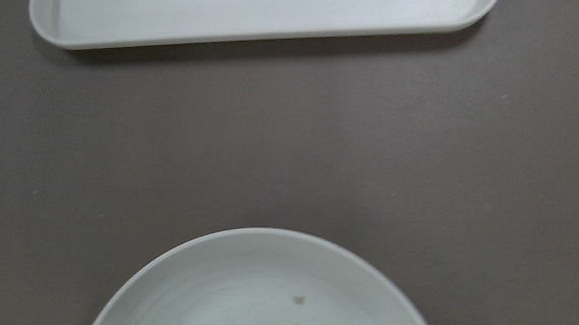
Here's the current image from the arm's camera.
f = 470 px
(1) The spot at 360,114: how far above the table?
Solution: 0.0 cm
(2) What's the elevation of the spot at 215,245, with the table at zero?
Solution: 2.6 cm
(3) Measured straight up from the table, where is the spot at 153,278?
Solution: 2.6 cm
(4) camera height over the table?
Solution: 27.5 cm
